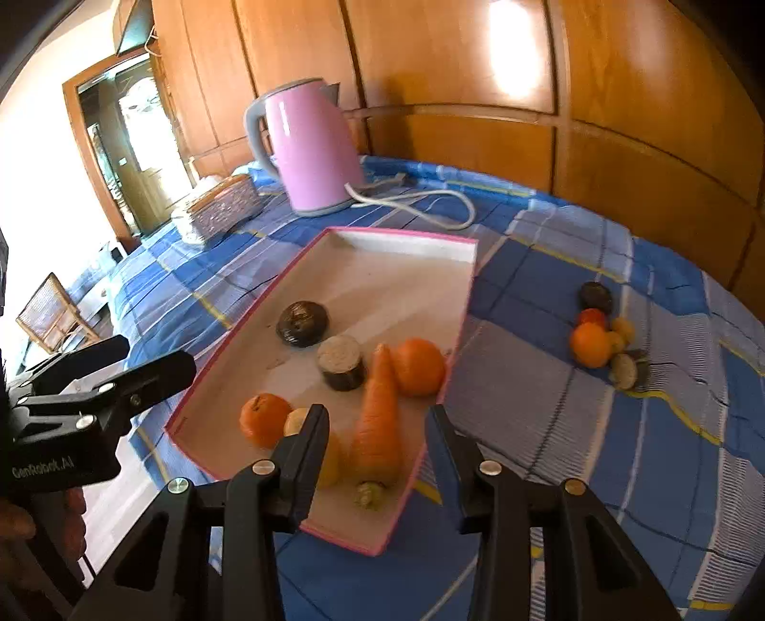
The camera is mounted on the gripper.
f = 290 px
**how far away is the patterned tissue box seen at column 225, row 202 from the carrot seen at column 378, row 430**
It comes to 0.540 m.

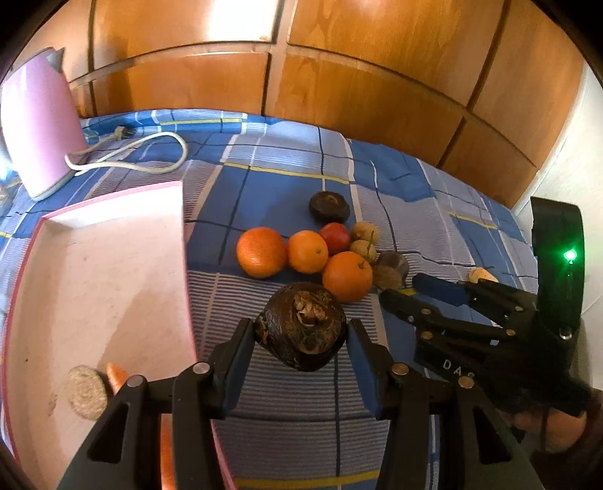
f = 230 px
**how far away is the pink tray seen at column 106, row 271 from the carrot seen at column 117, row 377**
It comes to 0.103 m.

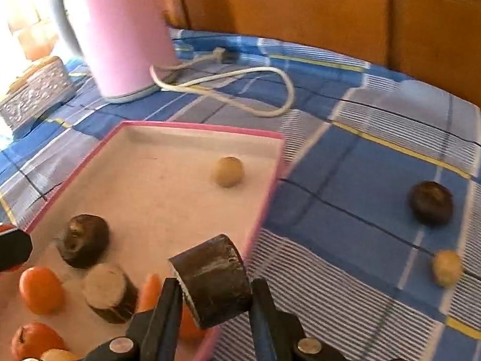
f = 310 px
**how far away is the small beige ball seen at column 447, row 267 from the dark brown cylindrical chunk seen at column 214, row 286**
It comes to 0.173 m.

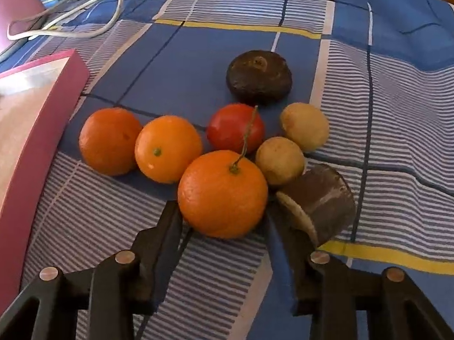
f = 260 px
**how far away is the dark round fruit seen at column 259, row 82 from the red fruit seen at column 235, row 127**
It comes to 0.037 m.

